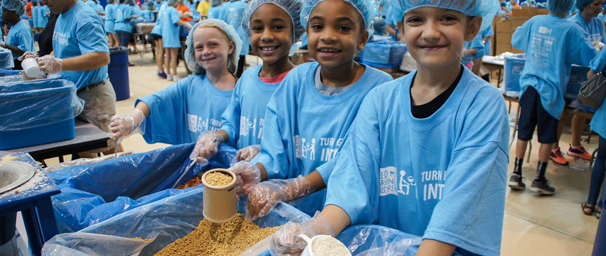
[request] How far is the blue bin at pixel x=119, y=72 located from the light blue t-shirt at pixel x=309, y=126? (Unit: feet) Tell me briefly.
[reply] Close to 12 feet.
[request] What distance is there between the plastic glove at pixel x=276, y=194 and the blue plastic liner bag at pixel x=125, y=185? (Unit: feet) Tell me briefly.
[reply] I get 2 feet.
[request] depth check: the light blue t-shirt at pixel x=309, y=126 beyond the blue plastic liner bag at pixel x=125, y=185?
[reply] Nope.
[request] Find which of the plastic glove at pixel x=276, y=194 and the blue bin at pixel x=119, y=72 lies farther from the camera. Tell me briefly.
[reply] The farther one is the blue bin.
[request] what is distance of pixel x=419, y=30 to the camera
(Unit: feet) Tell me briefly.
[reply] It's roughly 4 feet from the lens.
